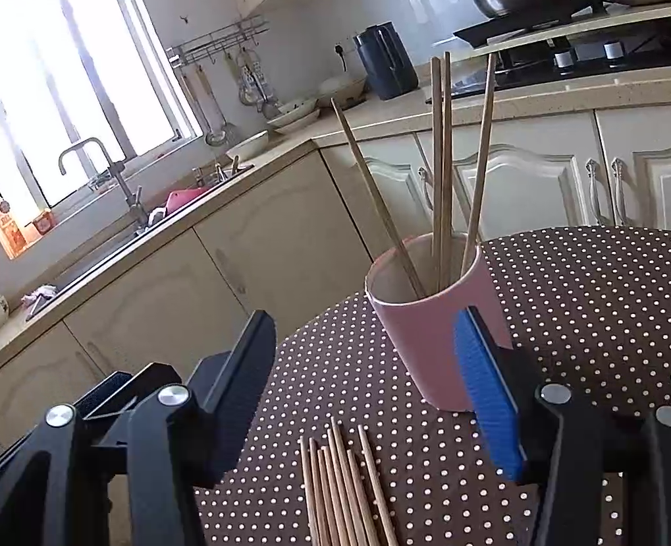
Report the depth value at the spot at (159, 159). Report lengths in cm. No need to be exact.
Approx. 138 cm.
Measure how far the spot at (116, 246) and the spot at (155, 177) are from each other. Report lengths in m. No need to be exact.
Approx. 0.29 m.
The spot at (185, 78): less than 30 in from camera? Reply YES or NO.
NO.
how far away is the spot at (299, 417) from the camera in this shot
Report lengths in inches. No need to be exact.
Approx. 13 in.
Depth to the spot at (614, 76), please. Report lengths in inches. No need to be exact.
Approx. 17 in.
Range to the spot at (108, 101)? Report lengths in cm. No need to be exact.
Approx. 131 cm.
